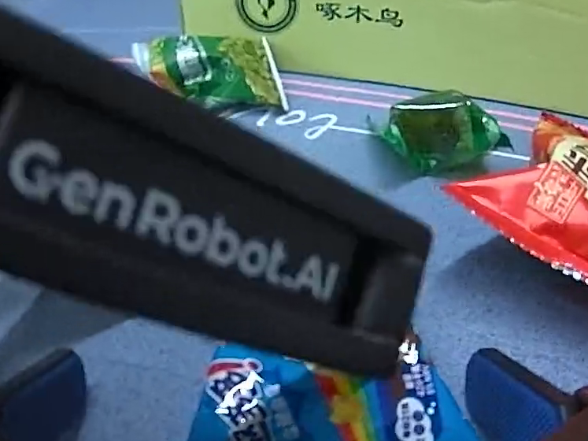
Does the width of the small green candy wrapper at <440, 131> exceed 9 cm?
Nope

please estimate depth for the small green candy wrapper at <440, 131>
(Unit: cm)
Roughly 22.3 cm

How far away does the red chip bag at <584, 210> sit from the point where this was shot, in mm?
Roughly 155 mm

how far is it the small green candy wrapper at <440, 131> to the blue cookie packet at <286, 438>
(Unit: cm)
Roughly 14.5 cm

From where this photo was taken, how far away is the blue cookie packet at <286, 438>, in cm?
Roughly 11.8 cm

